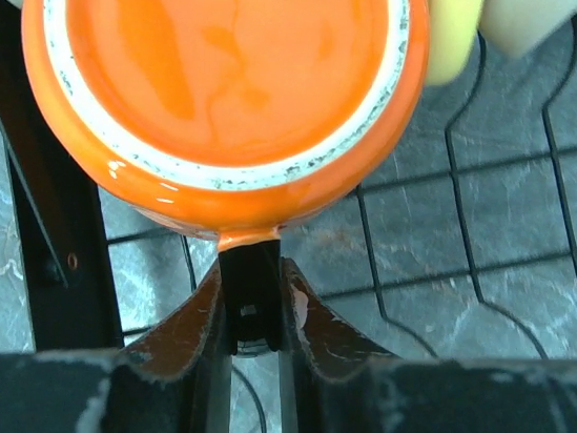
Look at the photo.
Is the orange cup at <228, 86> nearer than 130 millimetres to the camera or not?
yes
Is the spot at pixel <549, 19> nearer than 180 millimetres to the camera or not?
yes
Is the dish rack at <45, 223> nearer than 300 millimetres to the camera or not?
yes
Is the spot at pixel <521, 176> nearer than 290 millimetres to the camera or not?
yes
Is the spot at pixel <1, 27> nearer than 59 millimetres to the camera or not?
no
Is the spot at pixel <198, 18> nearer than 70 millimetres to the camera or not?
no
